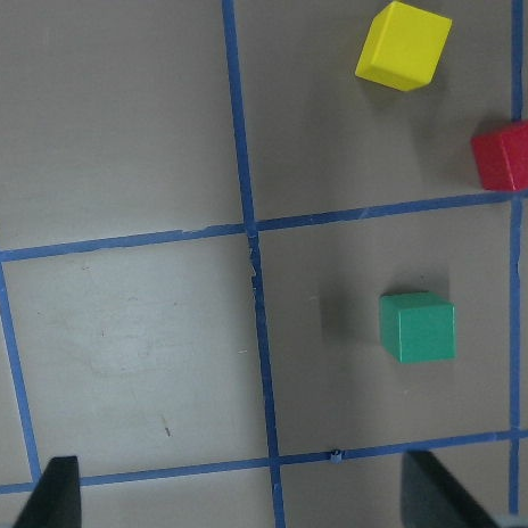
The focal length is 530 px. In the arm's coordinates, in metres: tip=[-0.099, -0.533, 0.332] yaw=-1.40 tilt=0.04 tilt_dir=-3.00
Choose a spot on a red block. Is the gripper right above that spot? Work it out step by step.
Red block: pixel (517, 154)
Spot straight below the gripper: (211, 279)
Offset right in the picture ≈ 0.246 m
Offset up in the picture ≈ 0.107 m
Picture right, in the arm's axes = (cos(yaw), sin(yaw)) = (cos(-1.40), sin(-1.40)) = (0.170, -0.985)
Picture up, in the arm's axes = (-sin(yaw), cos(yaw)) = (0.985, 0.170)
Move = offset right · picture right + offset up · picture up = 0.246 · (0.170, -0.985) + 0.107 · (0.985, 0.170) = (0.147, -0.224) m
New position = tip + move = (-0.099, -0.533) + (0.147, -0.224) = (0.048, -0.757) m
Distance to move = √(0.147² + (-0.224)²) = 0.268 m
Lined up (within 0.02 m)? 0.268 ≥ 0.02, so no
